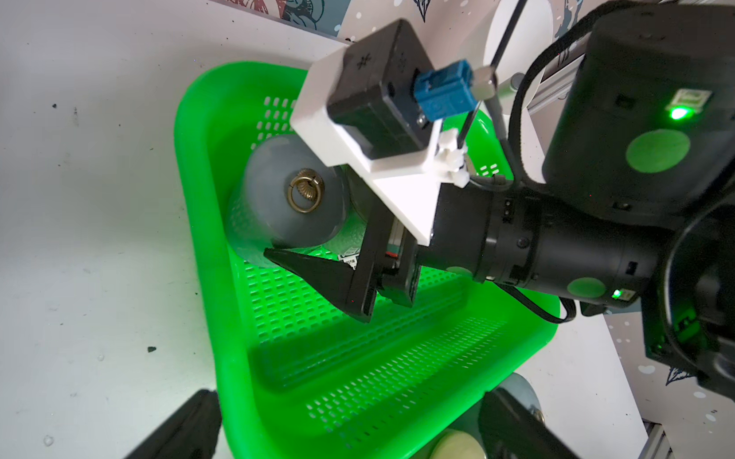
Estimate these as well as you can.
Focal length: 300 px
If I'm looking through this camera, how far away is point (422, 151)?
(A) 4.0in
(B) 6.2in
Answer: A
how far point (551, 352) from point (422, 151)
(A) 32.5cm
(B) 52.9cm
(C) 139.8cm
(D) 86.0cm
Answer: B
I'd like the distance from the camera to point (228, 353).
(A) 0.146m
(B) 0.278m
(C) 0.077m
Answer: A
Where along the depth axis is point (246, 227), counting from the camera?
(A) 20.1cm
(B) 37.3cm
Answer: A
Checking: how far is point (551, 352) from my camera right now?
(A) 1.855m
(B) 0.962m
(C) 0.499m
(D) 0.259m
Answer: C
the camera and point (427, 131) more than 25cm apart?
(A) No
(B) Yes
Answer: A
